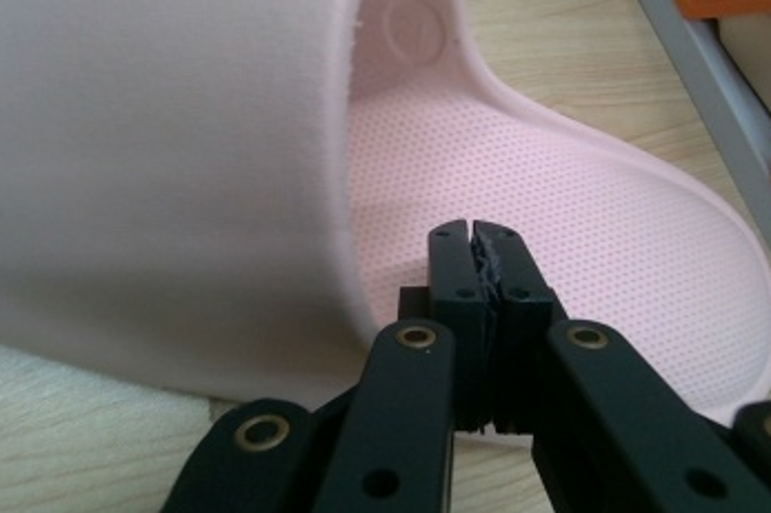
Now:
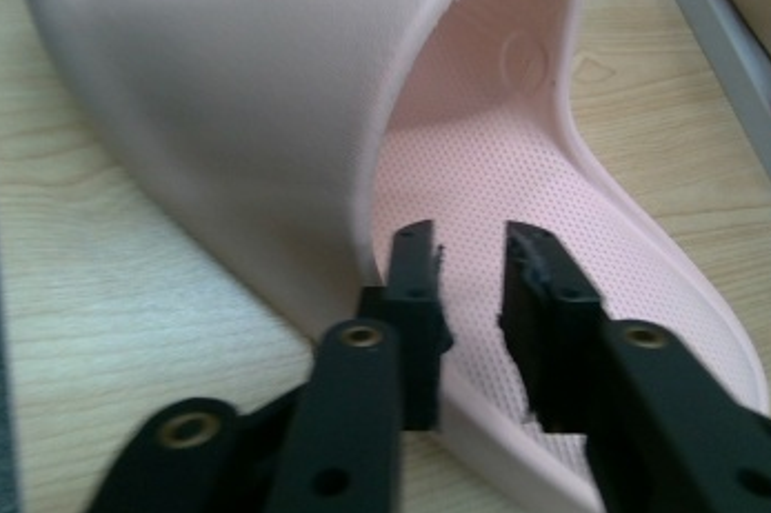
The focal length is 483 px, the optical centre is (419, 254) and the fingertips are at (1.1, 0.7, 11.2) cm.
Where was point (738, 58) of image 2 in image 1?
[730, 109]
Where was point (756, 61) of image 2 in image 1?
[750, 112]
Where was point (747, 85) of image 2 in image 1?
[741, 140]
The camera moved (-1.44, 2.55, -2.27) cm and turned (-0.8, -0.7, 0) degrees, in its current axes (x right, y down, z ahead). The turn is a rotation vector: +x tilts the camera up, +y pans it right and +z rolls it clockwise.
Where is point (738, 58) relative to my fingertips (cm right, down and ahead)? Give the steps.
Same point in image 1: (730, 109)
Lens distortion: small
Corrected for the turn = (730, 109) rotated by (0.8, 0.7, 0) degrees = (740, 100)
Parallax in y = 100 - 58 = 42 px
Pixels from centre = 100 - 254 = -154 px
Depth = (focal length × move down - pixels from centre × move ahead) / parallax = (483 × 2.55 - (-154) × (-2.27)) / 42 = (1231.65 - 349.58) / 42 = 882.07 / 42 = 21.0 cm
Right of the camera ≈ 14.0 cm
Down from the camera ≈ -8.6 cm
Offset = (right, down, depth) - fingertips = (14.0, -8.6, 21.0) - (1.1, 0.7, 11.2) = (12.9, -9.3, 9.8) cm
Is that point where the fingertips would close? no
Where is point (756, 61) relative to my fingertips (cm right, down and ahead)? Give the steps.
Same point in image 1: (750, 112)
Lens distortion: small
Corrected for the turn = (750, 112) rotated by (0.8, 0.7, 0) degrees = (760, 103)
Parallax in y = 103 - 61 = 42 px
Pixels from centre = 103 - 254 = -151 px
Depth = (focal length × move down - pixels from centre × move ahead) / parallax = (483 × 2.55 - (-151) × (-2.27)) / 42 = (1231.65 - 342.77) / 42 = 888.88 / 42 = 21.2 cm
Right of the camera ≈ 15.0 cm
Down from the camera ≈ -8.6 cm
Offset = (right, down, depth) - fingertips = (15.0, -8.6, 21.2) - (1.1, 0.7, 11.2) = (13.9, -9.3, 10.0) cm
Is that point where the fingertips would close? no
